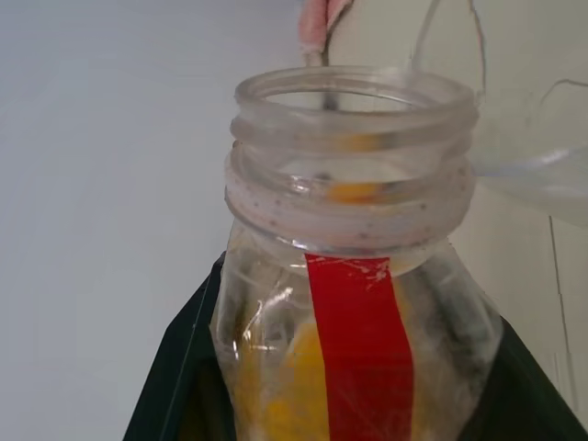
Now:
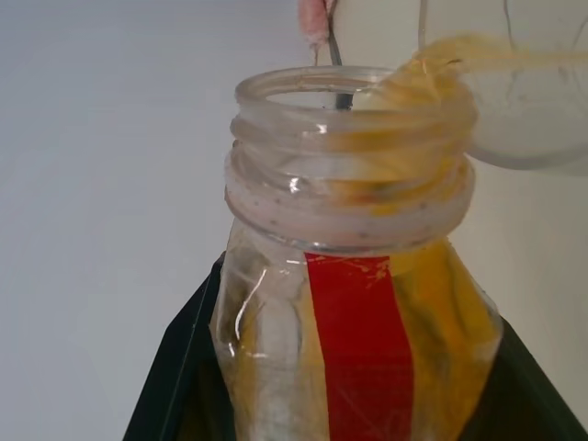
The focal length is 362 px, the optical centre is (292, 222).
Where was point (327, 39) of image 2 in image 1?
[320, 54]
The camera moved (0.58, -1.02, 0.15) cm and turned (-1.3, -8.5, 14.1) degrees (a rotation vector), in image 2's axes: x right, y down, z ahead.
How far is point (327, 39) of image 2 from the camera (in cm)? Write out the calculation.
In image 1: (320, 54)
Lens distortion: small
With the camera's turn undone = (320, 54) rotated by (1.3, 8.5, -14.1) degrees = (331, 33)
Disparity in y = 33 − 39 = -6 px, too small to triangulate
Depth ≈ 52.2 cm
